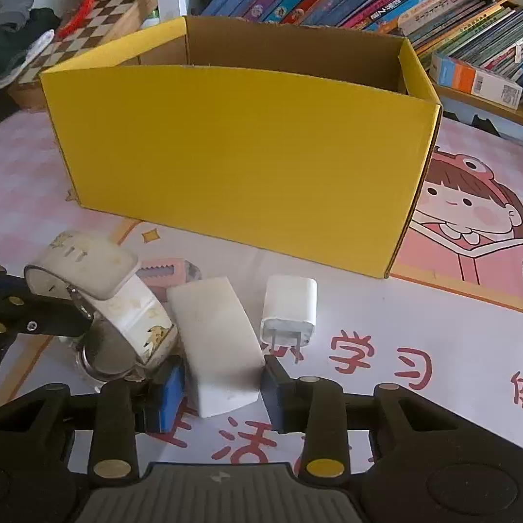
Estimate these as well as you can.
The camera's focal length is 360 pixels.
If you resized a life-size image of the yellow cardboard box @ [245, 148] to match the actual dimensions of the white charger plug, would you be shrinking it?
yes
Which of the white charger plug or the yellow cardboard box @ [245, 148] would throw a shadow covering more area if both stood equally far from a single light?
the yellow cardboard box
